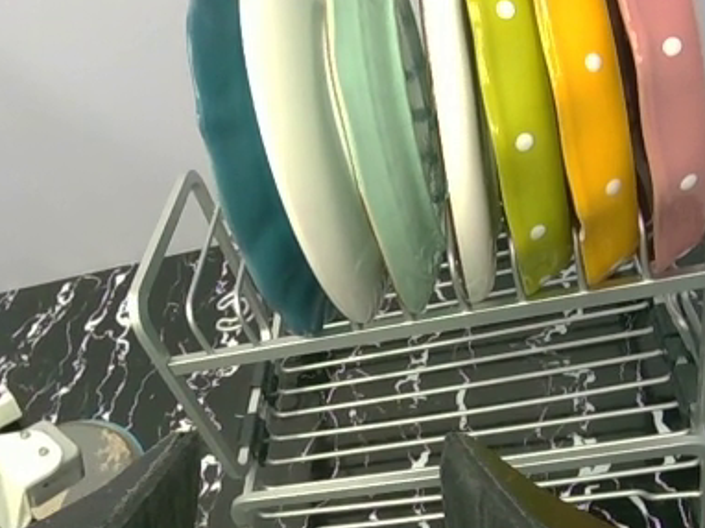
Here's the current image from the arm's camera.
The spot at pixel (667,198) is twenty-seven centimetres above the tabletop.
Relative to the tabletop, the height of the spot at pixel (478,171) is thirty centimetres.
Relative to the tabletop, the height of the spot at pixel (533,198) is twenty-eight centimetres.
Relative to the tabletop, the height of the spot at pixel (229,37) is thirty-five centimetres.
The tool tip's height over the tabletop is thirty-five centimetres.
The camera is forty-six centimetres above the tabletop.
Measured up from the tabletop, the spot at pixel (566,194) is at twenty-seven centimetres.
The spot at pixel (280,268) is twenty-six centimetres above the tabletop.
